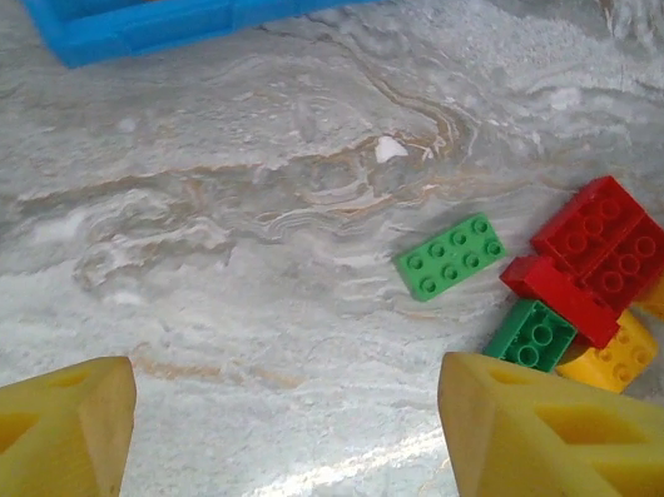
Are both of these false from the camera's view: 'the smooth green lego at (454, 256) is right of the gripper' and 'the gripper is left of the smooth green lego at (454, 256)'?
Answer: no
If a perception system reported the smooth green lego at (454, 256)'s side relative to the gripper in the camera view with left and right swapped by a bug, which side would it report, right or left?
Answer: left
